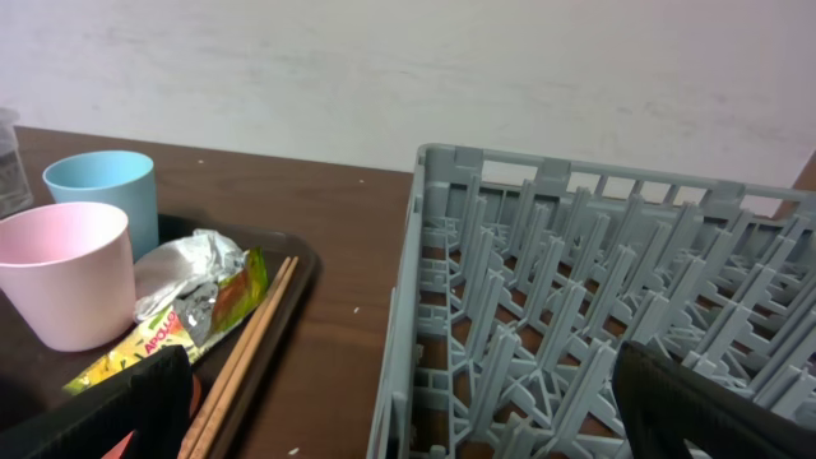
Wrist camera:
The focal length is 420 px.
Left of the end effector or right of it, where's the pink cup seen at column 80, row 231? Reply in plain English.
Compared with the jaws, the pink cup seen at column 80, row 231 is off to the left.
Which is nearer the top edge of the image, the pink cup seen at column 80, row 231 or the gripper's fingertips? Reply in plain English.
The pink cup seen at column 80, row 231 is closer to the top edge than the gripper's fingertips.
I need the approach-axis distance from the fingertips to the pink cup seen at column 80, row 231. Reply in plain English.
Looking down the gripper's axis, the fingertips are behind the pink cup seen at column 80, row 231 by 18.6 cm.
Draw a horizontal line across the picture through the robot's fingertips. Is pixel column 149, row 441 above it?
No.
